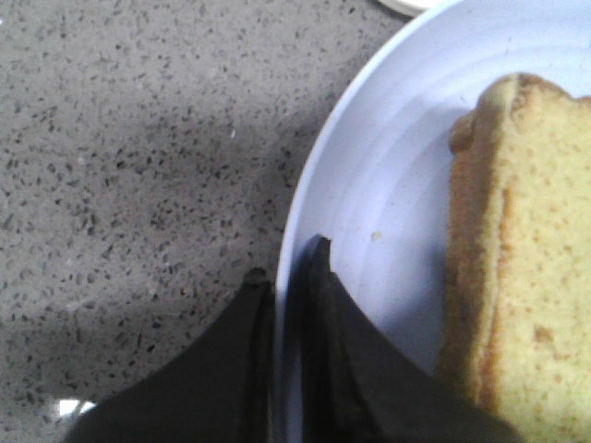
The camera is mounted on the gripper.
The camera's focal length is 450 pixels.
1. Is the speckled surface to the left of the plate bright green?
No, it is grey.
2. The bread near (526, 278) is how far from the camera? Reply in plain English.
It's about 13.0 centimetres away.
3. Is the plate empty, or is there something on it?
The plate is not empty, as there is a piece of food on it.
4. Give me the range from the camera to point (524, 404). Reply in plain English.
12.5 centimetres.
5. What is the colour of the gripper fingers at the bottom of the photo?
The gripper fingers are black.
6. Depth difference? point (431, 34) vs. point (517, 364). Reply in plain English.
About 2.1 centimetres.
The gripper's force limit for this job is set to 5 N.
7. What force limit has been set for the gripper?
5 N.
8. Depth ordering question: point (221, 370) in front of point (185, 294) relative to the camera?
yes
